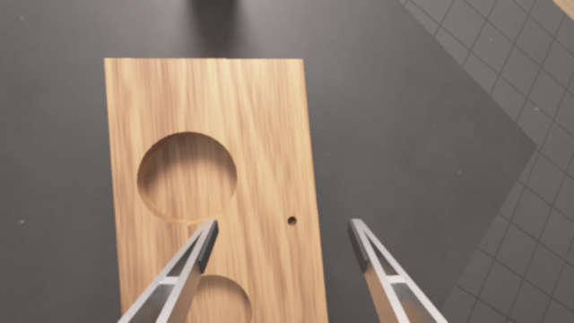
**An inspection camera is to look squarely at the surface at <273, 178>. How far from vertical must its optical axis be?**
around 0°

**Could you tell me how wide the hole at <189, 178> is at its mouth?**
around 5.1 cm

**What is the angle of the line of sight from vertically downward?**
around 12°

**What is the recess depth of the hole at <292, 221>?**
around 1.0 cm

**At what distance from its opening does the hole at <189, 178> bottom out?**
around 1.4 cm

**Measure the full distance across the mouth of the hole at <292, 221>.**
around 0.6 cm

